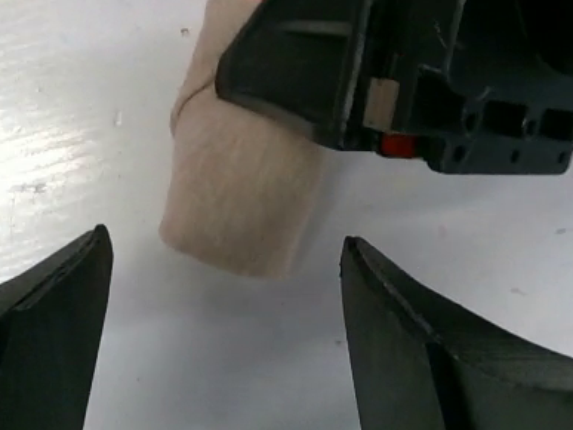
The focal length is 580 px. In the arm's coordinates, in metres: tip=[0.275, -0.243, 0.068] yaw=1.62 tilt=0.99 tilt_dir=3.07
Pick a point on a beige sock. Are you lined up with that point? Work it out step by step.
Beige sock: at (246, 175)
Going straight down, the gripper lands at: (217, 246)
Gap right in the image ≈ 0.007 m
Gap up in the image ≈ 0.021 m
Image right, in the arm's axes = (cos(yaw), sin(yaw)) = (cos(1.62), sin(1.62)) = (-0.049, 0.999)
Image up, in the arm's axes = (-sin(yaw), cos(yaw)) = (-0.999, -0.049)
Move = gap right × image right + gap up × image up = 0.007 × (-0.049, 0.999) + 0.021 × (-0.999, -0.049) = (-0.021, 0.006) m
New position = tip + move = (0.275, -0.243) + (-0.021, 0.006) = (0.254, -0.237) m
Distance to move = √((-0.021)² + 0.006²) = 0.022 m
Lined up (within 0.02 m)? 0.022 ≥ 0.02, so no
